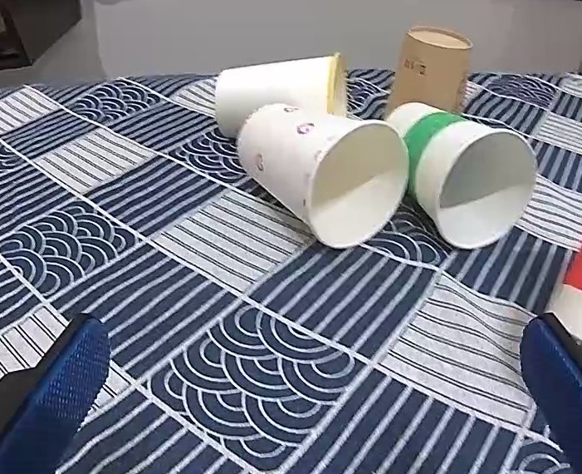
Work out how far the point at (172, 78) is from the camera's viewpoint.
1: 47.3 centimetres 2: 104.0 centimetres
1
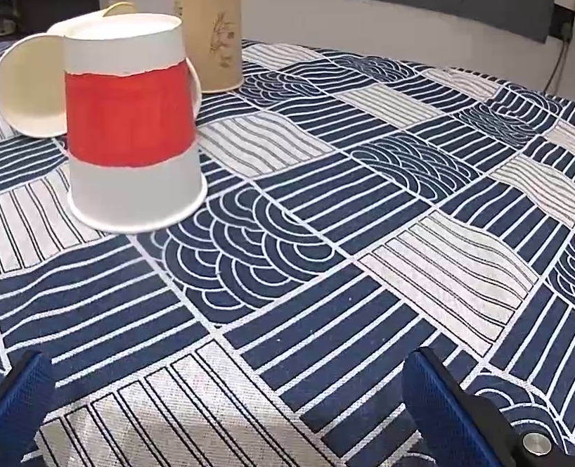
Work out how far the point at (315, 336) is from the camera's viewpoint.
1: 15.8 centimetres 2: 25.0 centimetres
1
